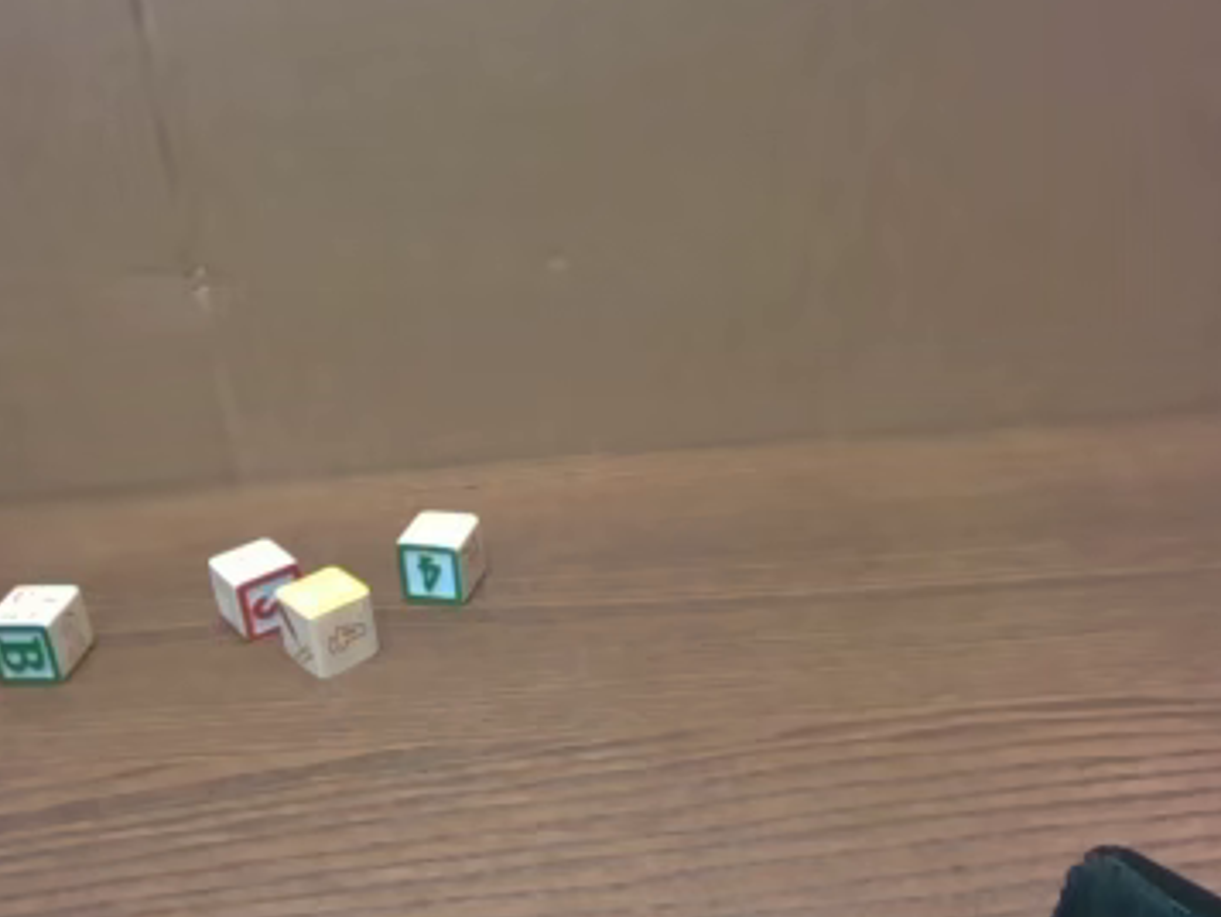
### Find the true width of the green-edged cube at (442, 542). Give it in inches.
1.5

